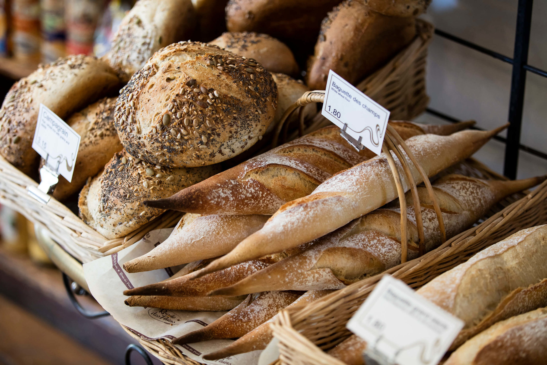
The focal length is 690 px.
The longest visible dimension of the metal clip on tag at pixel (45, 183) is 5.8 cm.
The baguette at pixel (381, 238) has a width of 6.2 cm.
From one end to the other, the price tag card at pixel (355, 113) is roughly 8.4 cm.
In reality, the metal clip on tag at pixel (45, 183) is 2.2 cm wide.
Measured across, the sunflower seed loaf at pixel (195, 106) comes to 19.2 cm.
